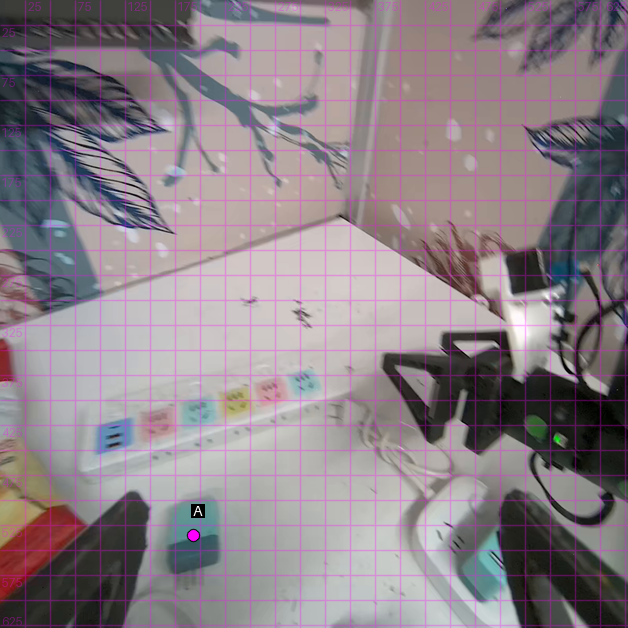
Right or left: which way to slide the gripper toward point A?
Left.
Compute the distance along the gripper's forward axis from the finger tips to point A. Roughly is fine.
13 cm.
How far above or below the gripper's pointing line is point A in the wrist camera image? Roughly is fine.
22 cm down.
